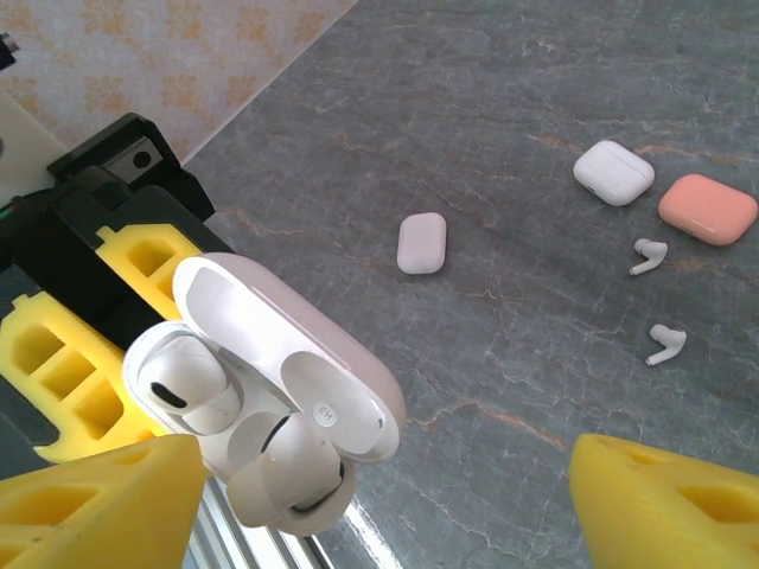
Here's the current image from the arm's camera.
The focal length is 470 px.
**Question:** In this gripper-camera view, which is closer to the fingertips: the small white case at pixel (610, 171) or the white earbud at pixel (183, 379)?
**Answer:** The white earbud.

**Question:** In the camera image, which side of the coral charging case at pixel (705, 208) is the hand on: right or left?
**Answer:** Left.

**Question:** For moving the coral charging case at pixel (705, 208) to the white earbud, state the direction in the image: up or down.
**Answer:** Down.

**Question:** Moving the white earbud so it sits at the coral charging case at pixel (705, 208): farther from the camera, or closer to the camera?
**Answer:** Farther.

